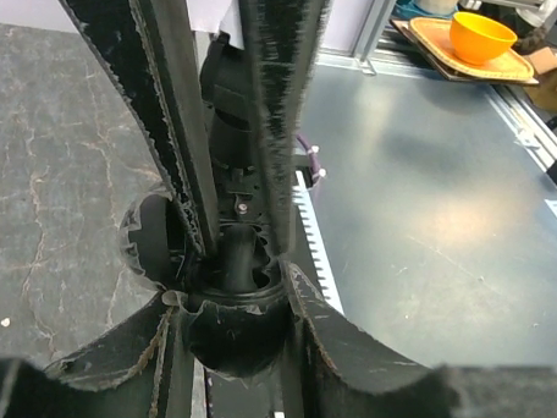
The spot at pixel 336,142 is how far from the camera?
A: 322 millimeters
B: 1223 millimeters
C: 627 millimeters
C
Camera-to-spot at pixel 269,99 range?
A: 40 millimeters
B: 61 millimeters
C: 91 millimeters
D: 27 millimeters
C
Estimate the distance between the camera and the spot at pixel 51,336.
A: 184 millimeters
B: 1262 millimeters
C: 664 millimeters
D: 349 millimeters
D
